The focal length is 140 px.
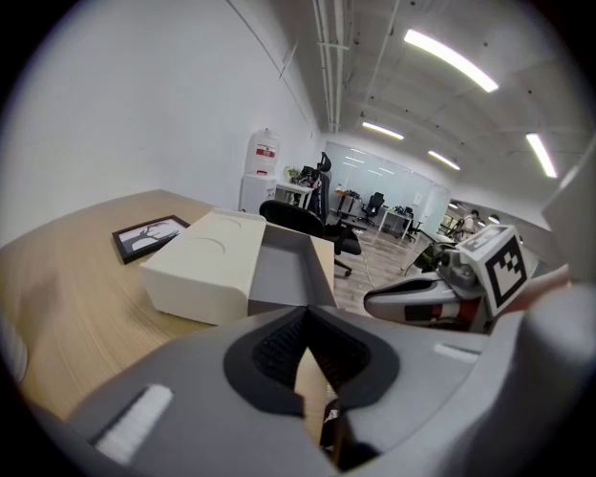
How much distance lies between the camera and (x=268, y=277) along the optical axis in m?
0.272

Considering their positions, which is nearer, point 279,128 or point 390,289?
point 390,289

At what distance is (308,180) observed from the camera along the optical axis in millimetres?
2736

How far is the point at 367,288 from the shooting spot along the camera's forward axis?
166.0 centimetres

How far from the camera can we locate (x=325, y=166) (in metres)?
1.271

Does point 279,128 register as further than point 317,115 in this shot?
No

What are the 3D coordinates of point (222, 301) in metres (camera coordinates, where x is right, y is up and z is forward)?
(-0.086, -0.071, 0.145)

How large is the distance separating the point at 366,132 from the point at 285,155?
328.5 cm

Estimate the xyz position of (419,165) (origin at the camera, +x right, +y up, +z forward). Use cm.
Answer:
(397.2, 238.0, 355.5)

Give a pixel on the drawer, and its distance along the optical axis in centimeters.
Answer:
(285, 277), 28.8 centimeters

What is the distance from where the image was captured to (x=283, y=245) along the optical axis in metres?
0.378

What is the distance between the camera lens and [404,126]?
2.825m

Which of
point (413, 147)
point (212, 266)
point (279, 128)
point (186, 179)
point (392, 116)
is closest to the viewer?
point (212, 266)

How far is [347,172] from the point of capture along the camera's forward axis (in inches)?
162.80

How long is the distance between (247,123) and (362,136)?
4.103 m

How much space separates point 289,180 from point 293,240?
2500 millimetres

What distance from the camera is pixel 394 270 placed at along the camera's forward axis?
2244 millimetres

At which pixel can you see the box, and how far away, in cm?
(199, 267), 15.8 cm

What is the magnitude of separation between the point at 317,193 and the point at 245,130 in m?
2.010
